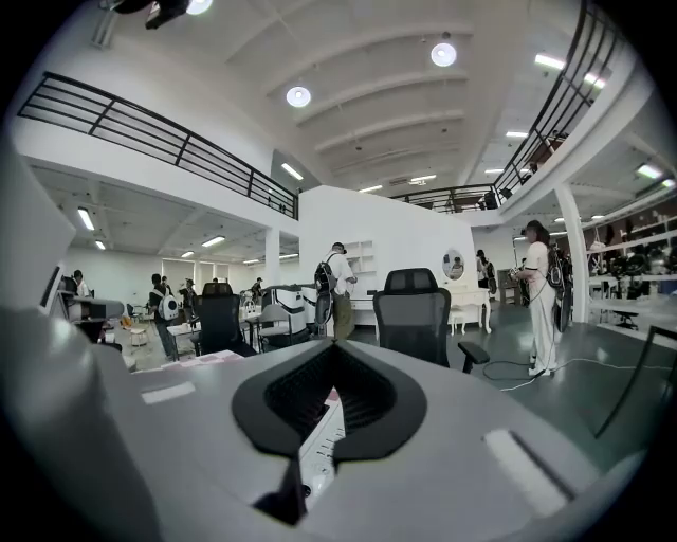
Input: The spot at pixel (202,213) is how far from the camera? (Unit: m)
Output: 2.68
Input: How far off is the spot at pixel (292,319) from whoever took this picture? (Unit: m)
Output: 2.62
Input: Which of the spot at pixel (219,202) or the spot at pixel (371,141) is the shorter distance from the camera?
Output: spot at pixel (219,202)
Input: What's nearer the camera in this picture, the spot at pixel (240,174) or the spot at pixel (258,137)?
Output: spot at pixel (240,174)
Input: Estimate how far the spot at pixel (202,213) lies from the spot at pixel (292,319) in the physical scene. (Unit: m)
Output: 2.87
Input: depth of the spot at pixel (299,307)
(Unit: m)
Output: 2.92
